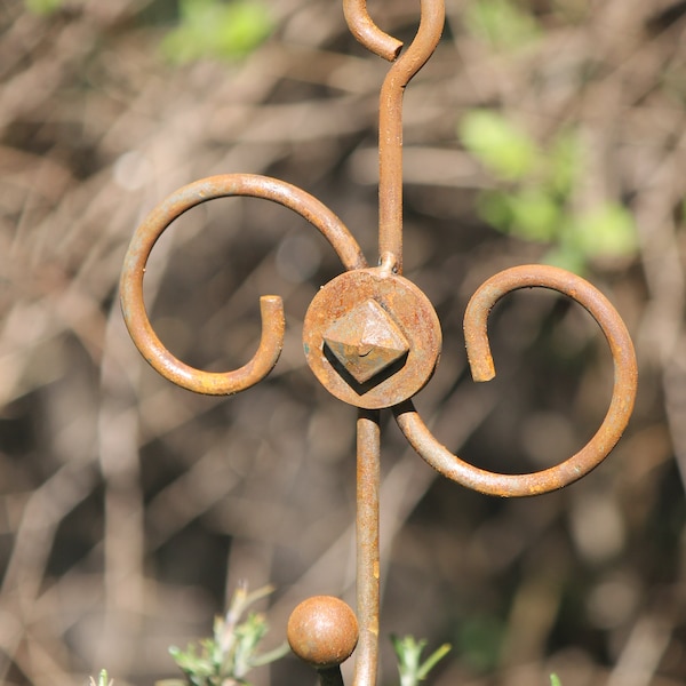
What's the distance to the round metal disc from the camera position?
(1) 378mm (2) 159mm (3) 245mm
1
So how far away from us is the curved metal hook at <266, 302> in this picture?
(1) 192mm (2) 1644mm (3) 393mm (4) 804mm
3
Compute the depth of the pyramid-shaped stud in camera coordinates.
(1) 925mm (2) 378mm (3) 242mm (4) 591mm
2
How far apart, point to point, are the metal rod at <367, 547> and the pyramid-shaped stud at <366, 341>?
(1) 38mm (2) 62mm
2
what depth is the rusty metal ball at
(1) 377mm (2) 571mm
1
